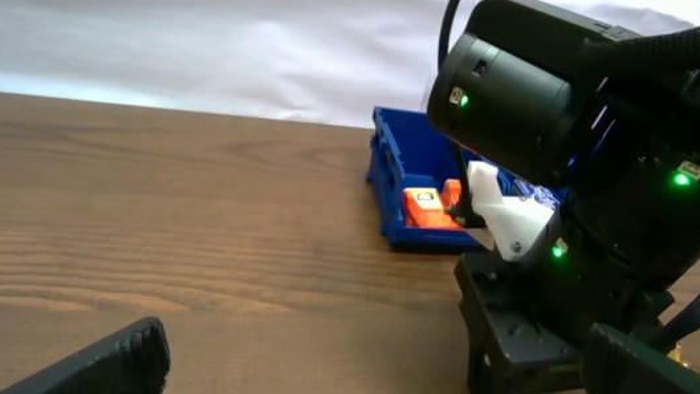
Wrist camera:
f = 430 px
### I want to know how far point (151, 96) is from the camera. Measure in centimetres.
~57.5 centimeters

### I want to know how far point (47, 300) is from the camera. Measure in centimetres.
~30.0 centimeters

### I want to know how far point (480, 94) is from the camera. Measure in centimetres.
~16.9 centimeters

### I want to know how far point (485, 70) is from the camera. Measure in centimetres.
~16.8 centimeters

### I want to know how far point (607, 385) is from the camera. Measure in centimetres.
~7.9 centimeters

### I want to know how far point (524, 102) is from the camera. Measure in centimetres.
~16.1 centimeters

### distance from point (485, 70) to point (47, 300) in centimetres?
~31.6 centimeters

### Taking 7.4 centimeters as the threshold, is point (459, 65) beyond it from the camera?
Yes

